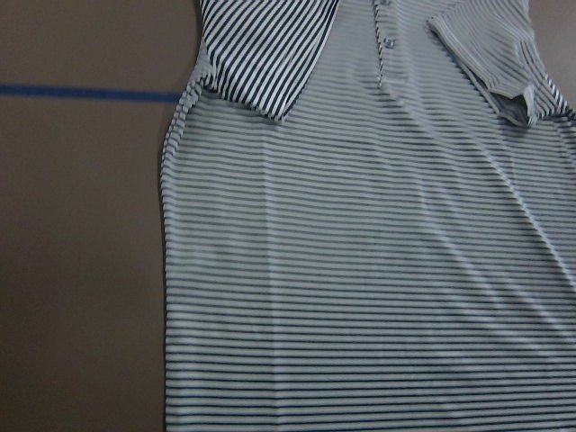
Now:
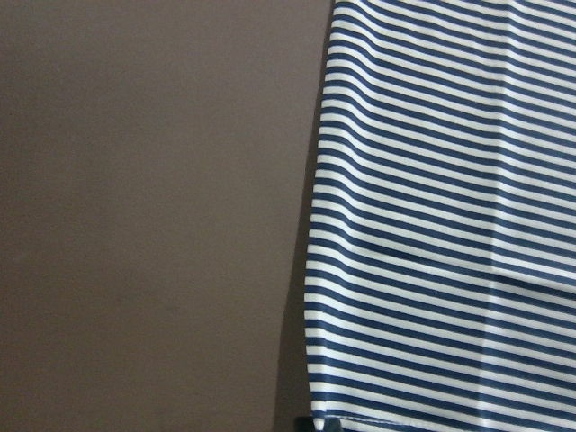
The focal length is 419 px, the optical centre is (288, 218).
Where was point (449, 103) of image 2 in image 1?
[245, 368]
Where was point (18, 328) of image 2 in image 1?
out of view
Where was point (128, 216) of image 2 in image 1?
out of view
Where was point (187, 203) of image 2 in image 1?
out of view
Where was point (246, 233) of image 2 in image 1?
out of view
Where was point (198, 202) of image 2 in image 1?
out of view
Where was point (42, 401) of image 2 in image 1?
out of view
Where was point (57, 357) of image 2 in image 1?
out of view
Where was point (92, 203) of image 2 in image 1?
out of view
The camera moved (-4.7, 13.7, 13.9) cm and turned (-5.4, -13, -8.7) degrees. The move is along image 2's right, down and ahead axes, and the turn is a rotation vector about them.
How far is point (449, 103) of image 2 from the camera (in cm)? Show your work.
Match in image 1: (245, 368)
Lens distortion: small
Without the rotation = (245, 368) rotated by (5.4, 13, 8.7) degrees = (321, 324)
Shift in y = 324 - 103 = 221 px
Pixels from centre = 324 - 218 = 106 px
Depth = (focal length × move down - pixels from centre × move ahead) / shift = (419 × 13.7 - 106 × 13.9) / 221 = (5740.3 - 1473.4) / 221 = 4266.9 / 221 = 19.3 cm
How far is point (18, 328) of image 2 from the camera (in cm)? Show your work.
Match in image 1: out of view, so can't triangulate
Depth by eye ≈ 16.6 cm
